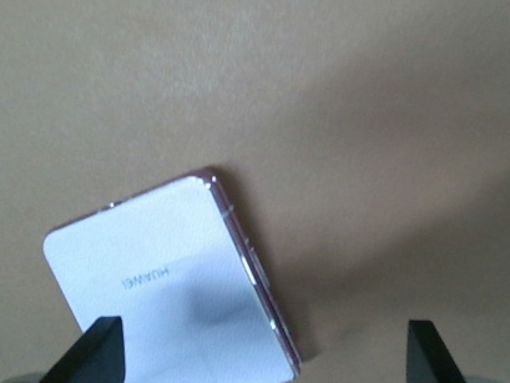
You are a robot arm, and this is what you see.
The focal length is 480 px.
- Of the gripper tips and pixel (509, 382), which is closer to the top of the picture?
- the gripper tips
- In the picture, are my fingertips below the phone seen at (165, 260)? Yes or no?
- yes
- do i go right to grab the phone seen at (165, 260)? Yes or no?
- no
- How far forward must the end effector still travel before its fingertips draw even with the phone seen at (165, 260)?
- approx. 20 millimetres
